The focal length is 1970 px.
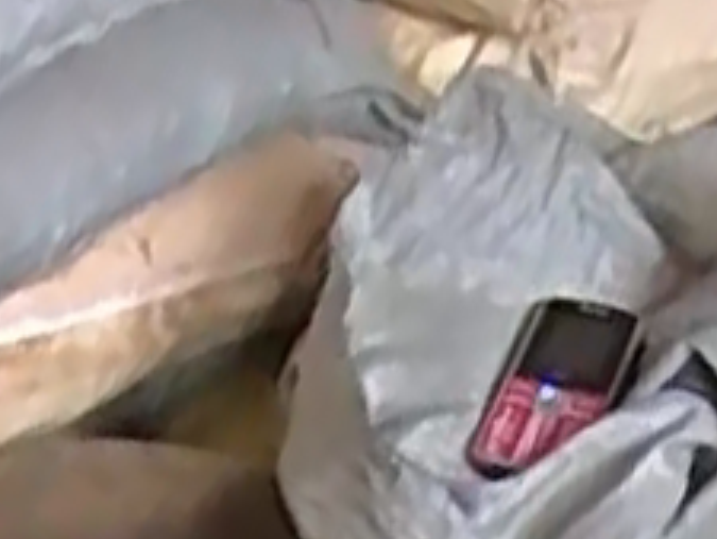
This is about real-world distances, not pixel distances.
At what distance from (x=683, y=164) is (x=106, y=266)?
0.303 metres

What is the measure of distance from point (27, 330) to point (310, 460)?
22.5cm

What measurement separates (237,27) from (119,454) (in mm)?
273

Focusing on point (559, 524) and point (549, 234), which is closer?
point (559, 524)

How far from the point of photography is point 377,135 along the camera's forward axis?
120.8 cm

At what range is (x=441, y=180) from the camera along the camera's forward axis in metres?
0.961

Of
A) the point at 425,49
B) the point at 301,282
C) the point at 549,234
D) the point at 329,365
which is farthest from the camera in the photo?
the point at 425,49

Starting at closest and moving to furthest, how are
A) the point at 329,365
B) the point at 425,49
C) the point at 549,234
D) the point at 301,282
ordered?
the point at 329,365 < the point at 549,234 < the point at 301,282 < the point at 425,49

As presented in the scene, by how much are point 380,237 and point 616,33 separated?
0.329 m

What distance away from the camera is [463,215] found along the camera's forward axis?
945 millimetres

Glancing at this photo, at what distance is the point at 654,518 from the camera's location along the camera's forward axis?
835 millimetres

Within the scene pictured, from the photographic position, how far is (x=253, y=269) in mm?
1114

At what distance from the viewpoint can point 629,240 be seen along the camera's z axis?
0.971 metres

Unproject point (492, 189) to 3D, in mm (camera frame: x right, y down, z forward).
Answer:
(65, -38, 947)

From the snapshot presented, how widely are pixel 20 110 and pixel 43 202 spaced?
46 millimetres

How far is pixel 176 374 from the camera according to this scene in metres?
1.139

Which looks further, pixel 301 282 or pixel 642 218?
pixel 301 282

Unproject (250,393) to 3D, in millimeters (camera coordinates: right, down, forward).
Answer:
(-61, 71, 1132)

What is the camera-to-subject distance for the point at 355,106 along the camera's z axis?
1192mm

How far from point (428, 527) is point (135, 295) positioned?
320mm

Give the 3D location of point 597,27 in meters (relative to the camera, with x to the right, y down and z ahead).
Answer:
(0.150, -0.152, 1.227)

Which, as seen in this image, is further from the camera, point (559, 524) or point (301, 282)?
point (301, 282)

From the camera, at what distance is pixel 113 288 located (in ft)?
3.389
